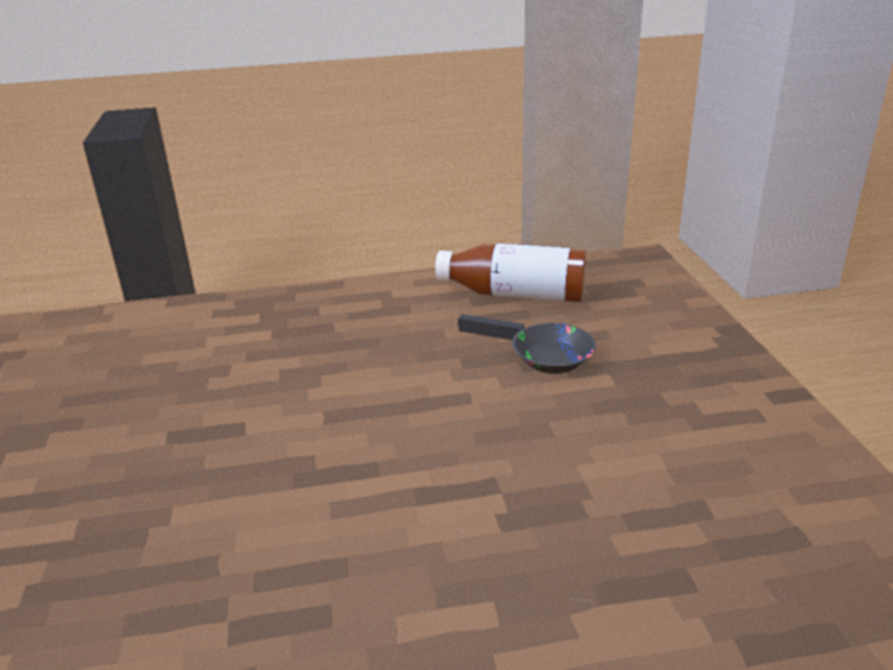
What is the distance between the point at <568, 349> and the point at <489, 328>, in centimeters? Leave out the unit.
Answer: 7.7
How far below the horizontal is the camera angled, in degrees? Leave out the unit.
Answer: 30
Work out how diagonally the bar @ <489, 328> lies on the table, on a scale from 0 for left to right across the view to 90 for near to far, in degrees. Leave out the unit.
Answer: 21
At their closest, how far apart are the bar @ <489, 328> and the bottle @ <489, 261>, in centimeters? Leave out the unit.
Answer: 4.9
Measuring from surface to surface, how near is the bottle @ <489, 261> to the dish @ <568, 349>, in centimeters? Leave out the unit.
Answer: 5.5
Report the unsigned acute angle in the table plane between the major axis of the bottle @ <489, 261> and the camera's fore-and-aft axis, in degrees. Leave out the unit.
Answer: 76
